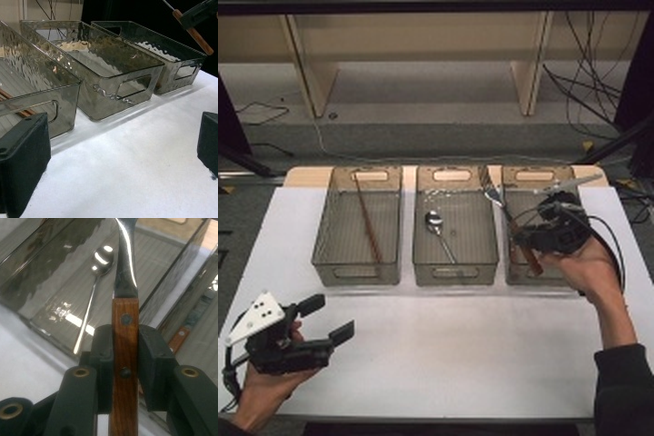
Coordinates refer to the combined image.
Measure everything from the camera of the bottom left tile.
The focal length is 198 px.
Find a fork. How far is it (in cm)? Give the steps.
Location: (123, 336)
Endpoints: (112, 326), (138, 327)
Apparent size = √((138 - 112)² + (327 - 326)²) = 26 px
Actual size ≈ 1.2 cm
Depth = focal length · actual size / apparent size = 198 · 1.2 / 26 = 9.1 cm
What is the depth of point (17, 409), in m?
0.06
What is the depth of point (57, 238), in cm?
26.0
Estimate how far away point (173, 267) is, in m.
0.21
